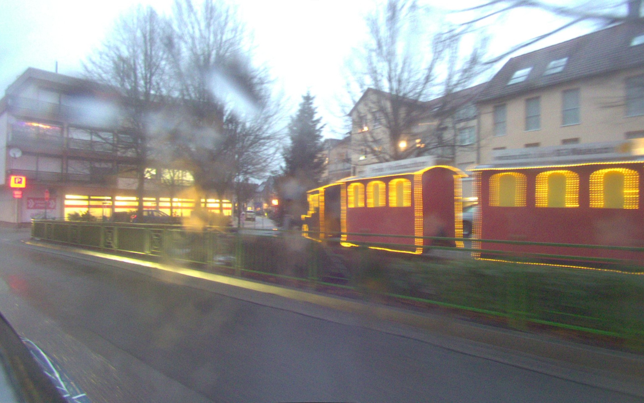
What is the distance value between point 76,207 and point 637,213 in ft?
125

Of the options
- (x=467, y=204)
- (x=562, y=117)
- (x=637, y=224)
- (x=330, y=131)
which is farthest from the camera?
(x=562, y=117)

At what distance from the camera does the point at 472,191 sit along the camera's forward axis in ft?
23.7

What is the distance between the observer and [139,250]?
964cm

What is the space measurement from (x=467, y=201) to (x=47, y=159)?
3544 centimetres

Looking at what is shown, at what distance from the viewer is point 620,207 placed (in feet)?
19.2

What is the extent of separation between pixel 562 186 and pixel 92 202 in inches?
1447

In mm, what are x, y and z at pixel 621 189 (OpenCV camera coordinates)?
(5358, -176, 5893)

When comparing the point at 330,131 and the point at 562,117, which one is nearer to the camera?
the point at 330,131

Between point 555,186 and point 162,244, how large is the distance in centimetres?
898

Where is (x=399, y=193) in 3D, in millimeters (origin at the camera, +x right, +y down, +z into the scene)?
(2069, -163, 8386)

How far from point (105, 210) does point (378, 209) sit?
28009 mm

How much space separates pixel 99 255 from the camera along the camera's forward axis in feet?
34.1

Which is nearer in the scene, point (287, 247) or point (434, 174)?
point (287, 247)

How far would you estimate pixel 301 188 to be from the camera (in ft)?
60.3

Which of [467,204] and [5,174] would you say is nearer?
[467,204]

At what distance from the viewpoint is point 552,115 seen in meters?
20.2

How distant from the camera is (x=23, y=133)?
27277 millimetres

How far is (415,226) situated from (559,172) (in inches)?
118

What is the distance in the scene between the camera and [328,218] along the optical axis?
11.1m

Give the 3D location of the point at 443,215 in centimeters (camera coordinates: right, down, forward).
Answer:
(316, 38, 836)

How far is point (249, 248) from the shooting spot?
6947 mm

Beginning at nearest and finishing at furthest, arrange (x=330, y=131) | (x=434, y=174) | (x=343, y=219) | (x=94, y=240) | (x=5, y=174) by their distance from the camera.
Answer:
(x=434, y=174), (x=343, y=219), (x=94, y=240), (x=330, y=131), (x=5, y=174)
